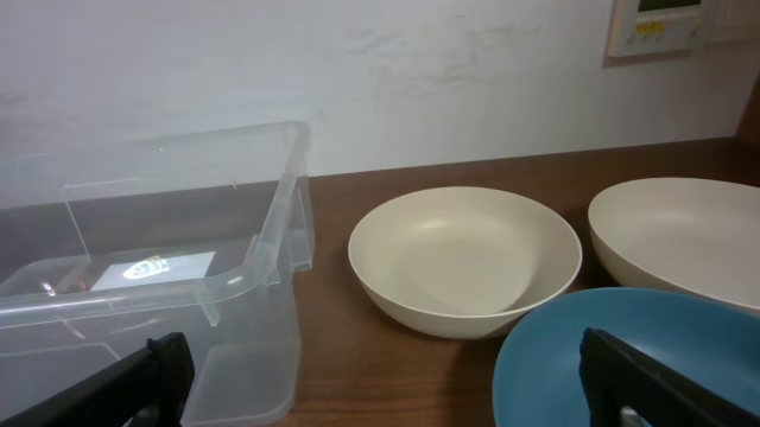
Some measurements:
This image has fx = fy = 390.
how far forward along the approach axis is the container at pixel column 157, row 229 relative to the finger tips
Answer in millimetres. 334
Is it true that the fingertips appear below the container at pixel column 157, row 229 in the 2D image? yes
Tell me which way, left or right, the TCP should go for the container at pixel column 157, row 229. left
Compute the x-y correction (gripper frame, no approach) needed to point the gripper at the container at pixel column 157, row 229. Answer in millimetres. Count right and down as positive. [-264, 138]
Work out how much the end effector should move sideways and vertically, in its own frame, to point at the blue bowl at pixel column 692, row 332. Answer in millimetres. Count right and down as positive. [210, 107]
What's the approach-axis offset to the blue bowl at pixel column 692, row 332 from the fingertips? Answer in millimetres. 127
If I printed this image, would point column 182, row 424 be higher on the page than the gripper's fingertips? no
